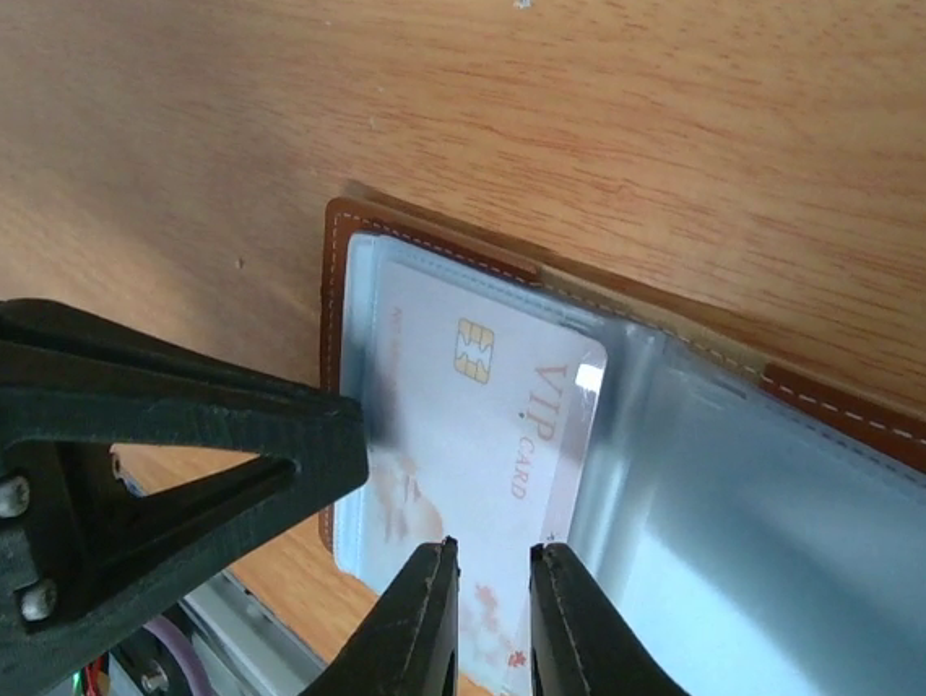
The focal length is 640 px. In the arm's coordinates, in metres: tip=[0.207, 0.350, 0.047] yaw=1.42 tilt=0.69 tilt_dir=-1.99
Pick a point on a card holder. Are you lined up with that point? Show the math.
Card holder: at (813, 578)
Where the gripper would land, going straight down: (586, 504)
Error right in the image ≈ 0.037 m
Error up in the image ≈ 0.000 m
Image right, in the arm's axes = (cos(yaw), sin(yaw)) = (cos(1.42), sin(1.42)) = (0.150, 0.989)
Image up, in the arm's axes = (-sin(yaw), cos(yaw)) = (-0.989, 0.150)
Move = error right × image right + error up × image up = 0.037 × (0.150, 0.989) + 0.000 × (-0.989, 0.150) = (0.006, 0.037) m
New position = tip + move = (0.207, 0.350) + (0.006, 0.037) = (0.213, 0.387) m
Length of the move = √(0.006² + 0.037²) = 0.037 m
Lined up (within 0.02 m)? 0.037 ≥ 0.02, so no
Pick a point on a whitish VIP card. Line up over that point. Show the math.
Whitish VIP card: at (481, 391)
Where the gripper would land, going straight down: (586, 504)
Error right in the image ≈ -0.023 m
Error up in the image ≈ 0.018 m
Image right, in the arm's axes = (cos(yaw), sin(yaw)) = (cos(1.42), sin(1.42)) = (0.150, 0.989)
Image up, in the arm's axes = (-sin(yaw), cos(yaw)) = (-0.989, 0.150)
Move = error right × image right + error up × image up = -0.023 × (0.150, 0.989) + 0.018 × (-0.989, 0.150) = (-0.021, -0.020) m
New position = tip + move = (0.207, 0.350) + (-0.021, -0.020) = (0.186, 0.330) m
Length of the move = √((-0.021)² + (-0.020)²) = 0.029 m
Already lined up (within 0.02 m)? 0.029 ≥ 0.02, so no
